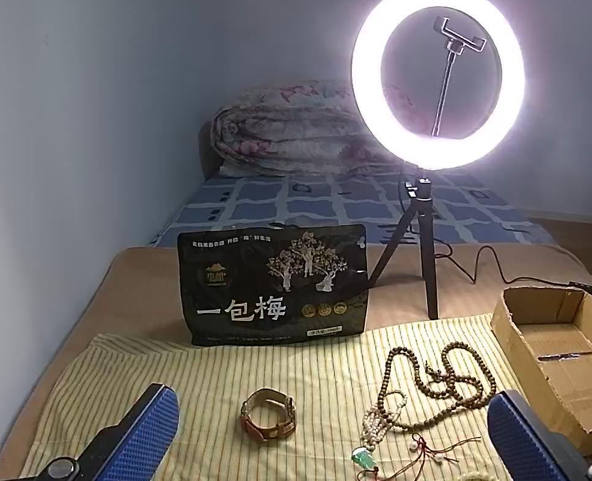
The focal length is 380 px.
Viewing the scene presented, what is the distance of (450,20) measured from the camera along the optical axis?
392 millimetres

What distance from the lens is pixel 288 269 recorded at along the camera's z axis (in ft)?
1.492

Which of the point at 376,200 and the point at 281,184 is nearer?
the point at 376,200

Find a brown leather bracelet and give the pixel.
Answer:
(267, 417)

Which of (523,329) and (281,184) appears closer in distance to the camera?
(523,329)

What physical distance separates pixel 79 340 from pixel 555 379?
648 mm

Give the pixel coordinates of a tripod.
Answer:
(437,74)

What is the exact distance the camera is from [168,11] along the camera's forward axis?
33.35 inches

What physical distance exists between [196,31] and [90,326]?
1.013 metres

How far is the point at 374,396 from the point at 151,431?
0.339 metres

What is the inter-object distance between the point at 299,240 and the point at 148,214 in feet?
1.697

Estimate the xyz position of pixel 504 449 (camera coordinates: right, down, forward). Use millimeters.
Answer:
(57, 57, 81)

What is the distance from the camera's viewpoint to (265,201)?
3.343 ft

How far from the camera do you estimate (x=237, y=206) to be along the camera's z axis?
100.7 centimetres

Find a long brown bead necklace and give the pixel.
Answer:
(440, 386)

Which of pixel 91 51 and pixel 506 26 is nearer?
pixel 506 26

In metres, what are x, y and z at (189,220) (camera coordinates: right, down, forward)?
(-0.273, -0.055, 0.941)

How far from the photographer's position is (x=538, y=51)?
1.449 meters

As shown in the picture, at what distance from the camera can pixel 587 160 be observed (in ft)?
5.384

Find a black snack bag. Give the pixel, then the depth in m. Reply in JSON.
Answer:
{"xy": [273, 288], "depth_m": 0.458}

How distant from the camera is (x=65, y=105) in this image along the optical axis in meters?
0.478
